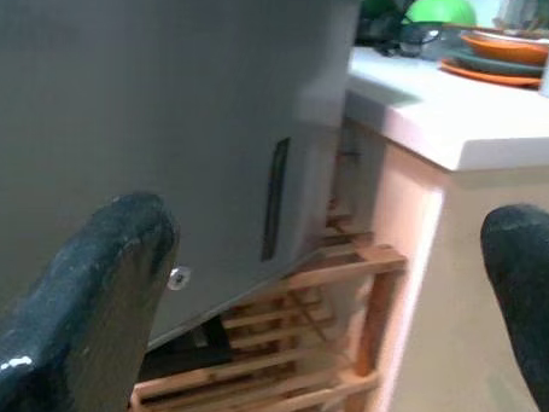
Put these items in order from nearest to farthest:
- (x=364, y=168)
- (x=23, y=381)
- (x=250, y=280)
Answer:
(x=23, y=381) → (x=250, y=280) → (x=364, y=168)

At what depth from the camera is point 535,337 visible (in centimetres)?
8.1

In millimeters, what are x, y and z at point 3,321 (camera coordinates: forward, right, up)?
(65, -35, -15)

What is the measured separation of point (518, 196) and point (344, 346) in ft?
0.974

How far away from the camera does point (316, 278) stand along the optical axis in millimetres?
539

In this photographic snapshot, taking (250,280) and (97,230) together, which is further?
(250,280)

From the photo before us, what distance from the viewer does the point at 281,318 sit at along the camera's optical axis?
27.42 inches

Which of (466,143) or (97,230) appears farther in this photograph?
(466,143)

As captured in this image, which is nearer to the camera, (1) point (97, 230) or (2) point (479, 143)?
(1) point (97, 230)

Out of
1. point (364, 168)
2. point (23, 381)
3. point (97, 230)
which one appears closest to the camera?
point (23, 381)

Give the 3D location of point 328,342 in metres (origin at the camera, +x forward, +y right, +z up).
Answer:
(0.702, 0.077, -0.191)

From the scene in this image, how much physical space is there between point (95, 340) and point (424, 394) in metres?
0.688

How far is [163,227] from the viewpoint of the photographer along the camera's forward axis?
3.63 inches

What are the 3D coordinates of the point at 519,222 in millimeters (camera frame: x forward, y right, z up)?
(87, 44, -3)

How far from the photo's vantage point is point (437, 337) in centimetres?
63.1

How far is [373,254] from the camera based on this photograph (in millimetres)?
583

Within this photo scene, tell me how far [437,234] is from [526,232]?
47.8 centimetres

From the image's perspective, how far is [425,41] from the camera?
99.0 cm

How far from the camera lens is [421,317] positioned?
600 mm

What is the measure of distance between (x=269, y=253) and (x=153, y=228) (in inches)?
14.96

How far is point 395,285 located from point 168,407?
298mm

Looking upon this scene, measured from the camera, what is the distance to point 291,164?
43.5cm
